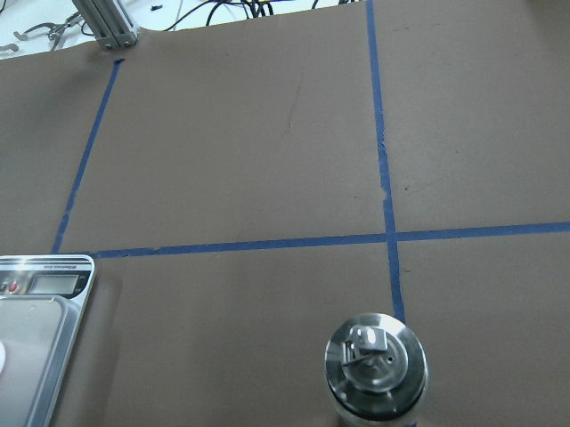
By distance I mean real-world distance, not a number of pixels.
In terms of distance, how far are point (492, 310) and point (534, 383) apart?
65mm

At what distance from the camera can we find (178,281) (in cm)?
44.1

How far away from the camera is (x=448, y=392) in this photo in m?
0.34

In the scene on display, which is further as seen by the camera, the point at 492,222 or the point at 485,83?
the point at 485,83

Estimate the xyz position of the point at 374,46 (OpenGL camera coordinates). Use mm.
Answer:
(122, 228, -567)

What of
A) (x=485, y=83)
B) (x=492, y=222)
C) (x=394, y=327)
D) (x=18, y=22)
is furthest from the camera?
(x=18, y=22)

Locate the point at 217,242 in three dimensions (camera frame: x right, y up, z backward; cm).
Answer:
(-7.6, -3.4, -45.6)

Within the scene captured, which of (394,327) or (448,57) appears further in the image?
(448,57)

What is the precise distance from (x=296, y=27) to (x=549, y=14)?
0.34 meters

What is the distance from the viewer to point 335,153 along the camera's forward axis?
48.8 cm

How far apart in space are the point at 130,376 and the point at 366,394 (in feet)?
0.92

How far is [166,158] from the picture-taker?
1.756 feet

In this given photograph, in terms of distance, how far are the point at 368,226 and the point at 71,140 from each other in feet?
1.44

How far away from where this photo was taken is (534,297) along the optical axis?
0.37 meters

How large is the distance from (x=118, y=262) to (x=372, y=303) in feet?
0.93

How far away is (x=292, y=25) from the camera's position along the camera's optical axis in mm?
623

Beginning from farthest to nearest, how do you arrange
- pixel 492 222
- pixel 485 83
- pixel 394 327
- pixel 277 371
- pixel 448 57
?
pixel 448 57, pixel 485 83, pixel 492 222, pixel 277 371, pixel 394 327

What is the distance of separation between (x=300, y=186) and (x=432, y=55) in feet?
0.84

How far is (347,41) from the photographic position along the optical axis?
583 mm

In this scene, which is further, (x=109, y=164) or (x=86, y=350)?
(x=109, y=164)

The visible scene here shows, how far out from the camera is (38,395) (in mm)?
373

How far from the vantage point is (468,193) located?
0.43m

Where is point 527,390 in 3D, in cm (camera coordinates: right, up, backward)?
(19.5, -14.5, -33.1)
